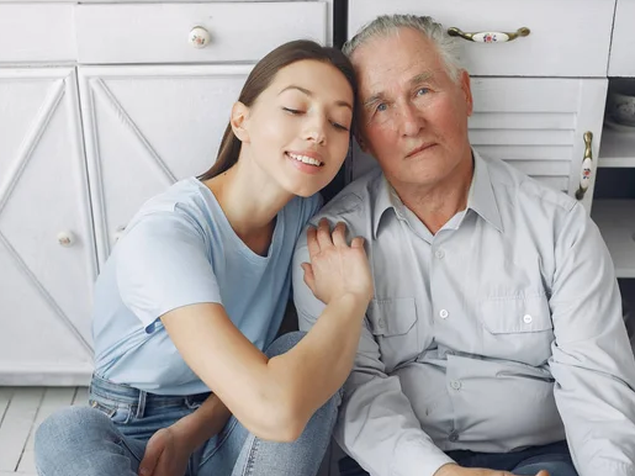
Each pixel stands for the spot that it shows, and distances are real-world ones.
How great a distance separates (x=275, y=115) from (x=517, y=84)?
541 millimetres

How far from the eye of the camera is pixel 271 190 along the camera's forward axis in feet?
6.06

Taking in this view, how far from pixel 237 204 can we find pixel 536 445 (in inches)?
29.8

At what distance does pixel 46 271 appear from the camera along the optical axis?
2.24m

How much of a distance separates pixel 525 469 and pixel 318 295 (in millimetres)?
503

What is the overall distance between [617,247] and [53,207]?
1318 millimetres

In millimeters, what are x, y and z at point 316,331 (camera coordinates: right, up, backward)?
(-2, -162, -1721)

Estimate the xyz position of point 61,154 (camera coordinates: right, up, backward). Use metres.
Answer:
(-0.54, 0.18, -2.09)

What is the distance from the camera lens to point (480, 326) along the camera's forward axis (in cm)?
194

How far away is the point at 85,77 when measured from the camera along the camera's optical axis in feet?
6.56

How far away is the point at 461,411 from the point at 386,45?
0.72 meters

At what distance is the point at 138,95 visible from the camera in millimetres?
2022

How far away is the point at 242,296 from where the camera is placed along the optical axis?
192 centimetres

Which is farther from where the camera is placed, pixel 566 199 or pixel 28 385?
pixel 28 385

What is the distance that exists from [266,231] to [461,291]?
40 centimetres

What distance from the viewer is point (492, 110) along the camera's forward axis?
2.04 m

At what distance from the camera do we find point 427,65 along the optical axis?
1.85 meters

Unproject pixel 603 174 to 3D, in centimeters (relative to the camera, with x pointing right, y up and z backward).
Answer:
(76, 17, -263)

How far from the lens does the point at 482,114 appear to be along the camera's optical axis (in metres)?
2.05

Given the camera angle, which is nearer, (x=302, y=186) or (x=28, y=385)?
(x=302, y=186)
